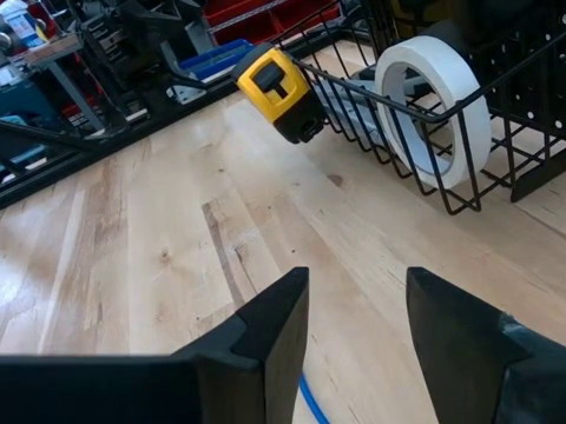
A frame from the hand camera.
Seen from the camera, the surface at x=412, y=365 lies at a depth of 8 inches.
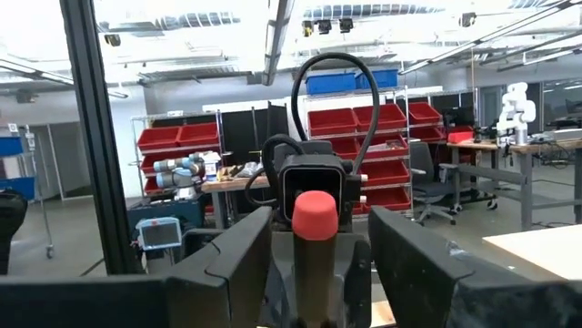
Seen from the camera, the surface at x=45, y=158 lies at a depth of 195 inches.
